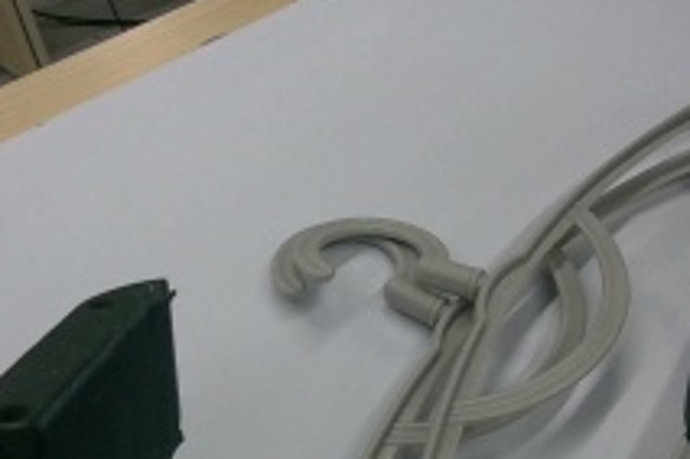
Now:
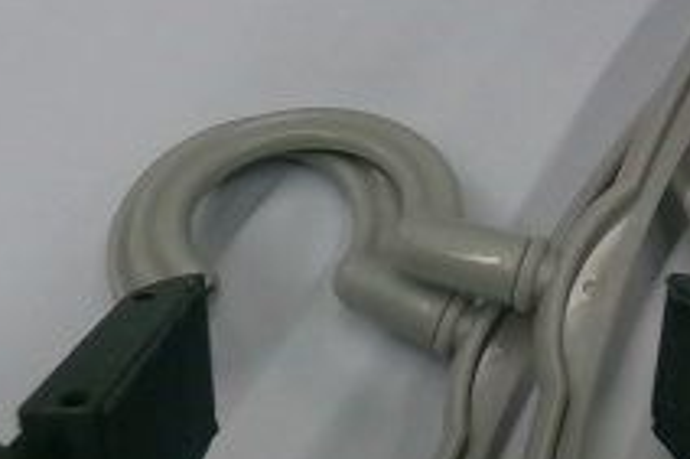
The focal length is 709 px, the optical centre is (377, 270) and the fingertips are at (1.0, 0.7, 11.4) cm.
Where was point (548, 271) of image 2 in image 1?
[482, 281]
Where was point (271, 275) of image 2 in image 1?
[349, 290]
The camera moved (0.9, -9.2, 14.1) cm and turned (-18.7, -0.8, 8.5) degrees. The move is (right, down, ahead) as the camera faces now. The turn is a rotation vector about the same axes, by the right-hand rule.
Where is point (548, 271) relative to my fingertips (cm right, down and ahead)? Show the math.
Same point in image 1: (482, 281)
Lens distortion: small
Without the rotation = (482, 281) rotated by (18.7, 0.8, -8.5) degrees = (481, 25)
Parallax in y = 25 - 271 = -246 px
Pixels from centre = 25 - 270 = -245 px
Depth = (focal length * move down - pixels from centre * move ahead) / parallax = (709 * (-9.2) - (-245) * 14.1) / (-246) = (-6522.8 - (-3454.5)) / (-246) = -3068.3 / (-246) = 12.5 cm
Right of the camera = (x - centre x) * depth / focal length = (548 - 377) * 12.5 / 709 = 3.0 cm
Down from the camera = (y - centre y) * depth / focal length = (271 - 270) * 12.5 / 709 = 0.0 cm
Offset = (right, down, depth) - fingertips = (3.0, 0.0, 12.5) - (1.0, 0.7, 11.4) = (2.0, -0.7, 1.1) cm
If I closed now, would that point be between the fingertips? maybe
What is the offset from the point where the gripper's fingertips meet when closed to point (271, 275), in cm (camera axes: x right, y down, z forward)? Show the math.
Same point in image 1: (349, 290)
Lens distortion: small
Without the rotation = (349, 290) rotated by (18.7, 0.8, -8.5) degrees = (344, 57)
Parallax in y = 57 - 275 = -218 px
Pixels from centre = 57 - 270 = -213 px
Depth = (focal length * move down - pixels from centre * move ahead) / parallax = (709 * (-9.2) - (-213) * 14.1) / (-218) = (-6522.8 - (-3003.3)) / (-218) = -3519.5 / (-218) = 16.1 cm
Right of the camera = (x - centre x) * depth / focal length = (271 - 377) * 16.1 / 709 = -2.4 cm
Down from the camera = (y - centre y) * depth / focal length = (275 - 270) * 16.1 / 709 = 0.1 cm
Offset = (right, down, depth) - fingertips = (-2.4, 0.1, 16.1) - (1.0, 0.7, 11.4) = (-3.4, -0.6, 4.7) cm
If I closed now, would that point be between the fingertips? no
